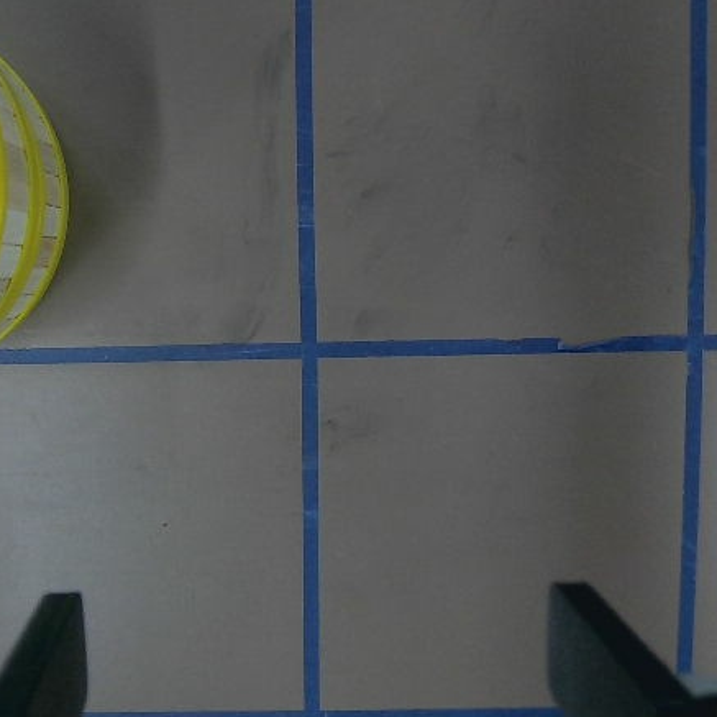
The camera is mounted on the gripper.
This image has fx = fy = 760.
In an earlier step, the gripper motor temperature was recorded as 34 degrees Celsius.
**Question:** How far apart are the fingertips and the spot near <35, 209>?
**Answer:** Approx. 295 millimeters

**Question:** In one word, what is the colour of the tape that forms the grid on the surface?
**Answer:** Blue

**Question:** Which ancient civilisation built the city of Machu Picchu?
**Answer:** The Inca civilisation

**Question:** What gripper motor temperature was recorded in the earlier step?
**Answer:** The recorded gripper motor temperature was 34 degrees Celsius.

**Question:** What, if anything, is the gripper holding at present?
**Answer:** Nothing

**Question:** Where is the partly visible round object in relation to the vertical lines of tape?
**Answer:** To the left of them

